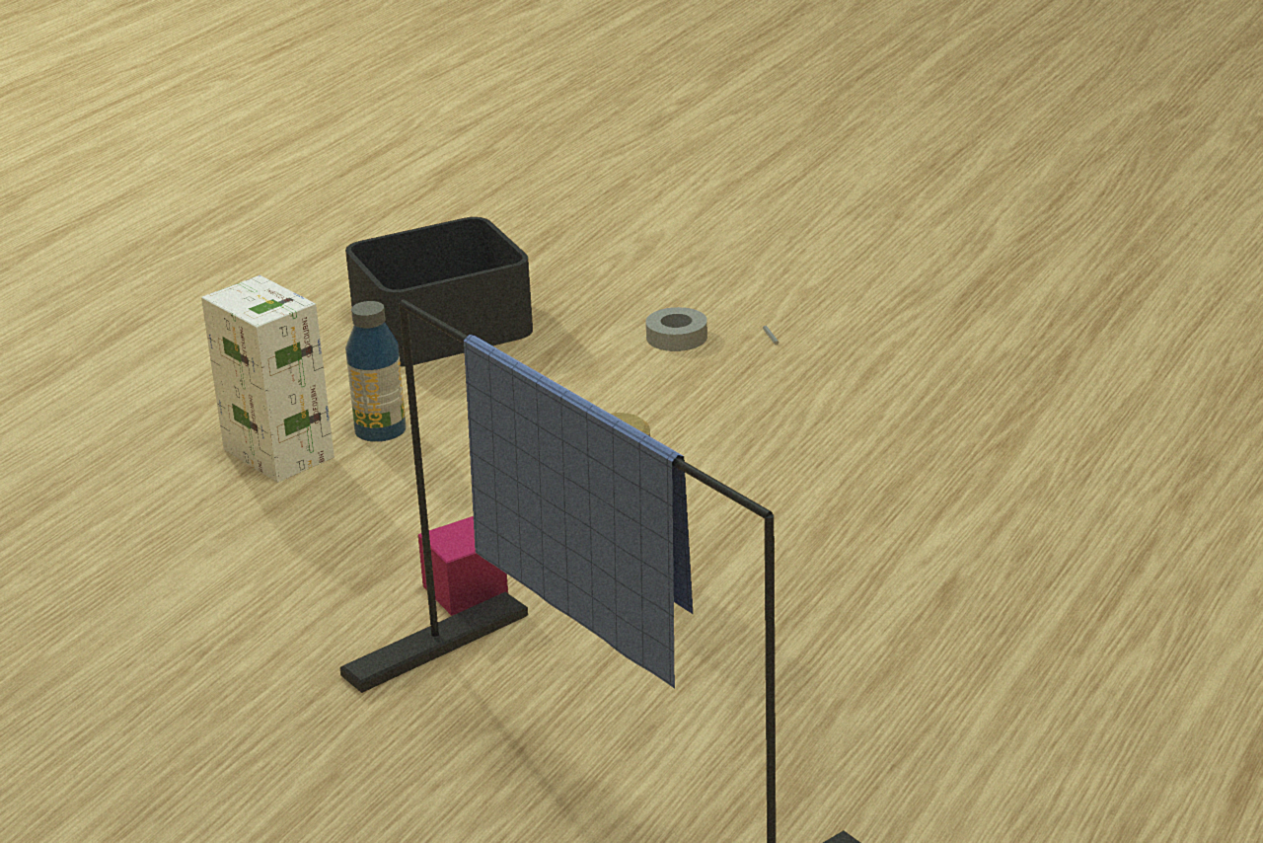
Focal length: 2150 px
> What depth does the camera see the block @ (460, 568) at?
1.74 metres
> Quick check: how far is the spot at (457, 242) from the spot at (457, 313)?
0.14 metres
> Let me check the distance from the bin @ (453, 301) to the block @ (460, 568).
0.47 metres
